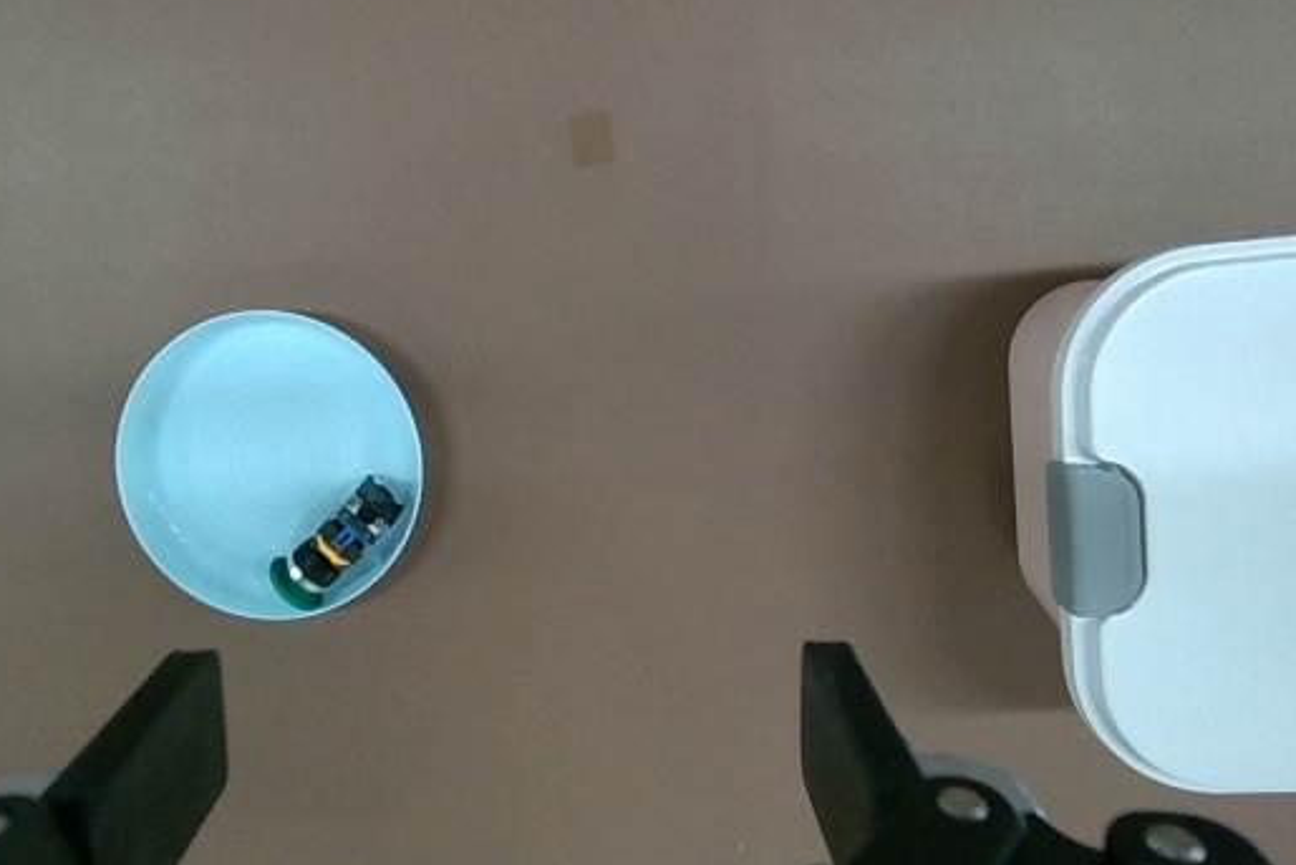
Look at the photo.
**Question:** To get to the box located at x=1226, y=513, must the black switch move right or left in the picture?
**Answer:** Right

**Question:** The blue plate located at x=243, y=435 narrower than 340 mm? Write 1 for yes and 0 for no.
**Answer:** 1

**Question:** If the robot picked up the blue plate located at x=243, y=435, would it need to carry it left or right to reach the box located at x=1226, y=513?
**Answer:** Right

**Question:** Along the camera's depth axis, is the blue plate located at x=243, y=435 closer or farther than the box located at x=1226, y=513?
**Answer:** Farther

